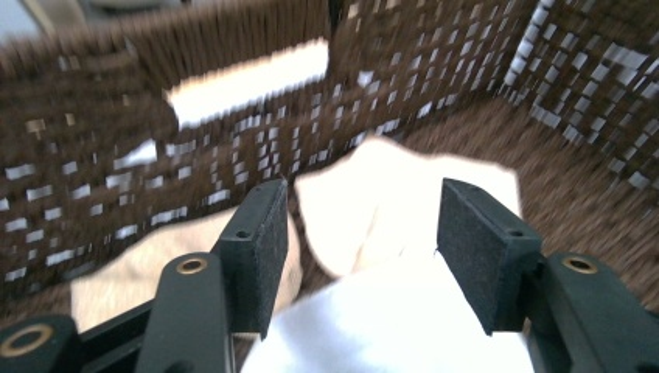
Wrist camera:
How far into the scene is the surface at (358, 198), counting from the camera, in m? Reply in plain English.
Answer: In camera coordinates, the surface at (358, 198) has a depth of 0.19 metres.
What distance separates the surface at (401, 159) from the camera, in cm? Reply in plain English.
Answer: Along the camera's viewing axis, the surface at (401, 159) is 21 centimetres out.
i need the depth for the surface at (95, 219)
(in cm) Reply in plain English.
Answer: The distance between the lens and the surface at (95, 219) is 16 centimetres.
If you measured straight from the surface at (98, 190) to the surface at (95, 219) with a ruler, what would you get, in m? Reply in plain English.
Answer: The actual distance between the surface at (98, 190) and the surface at (95, 219) is close to 0.02 metres.
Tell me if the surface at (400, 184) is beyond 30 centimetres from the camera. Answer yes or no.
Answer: no
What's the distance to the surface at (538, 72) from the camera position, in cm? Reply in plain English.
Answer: Along the camera's viewing axis, the surface at (538, 72) is 22 centimetres out.
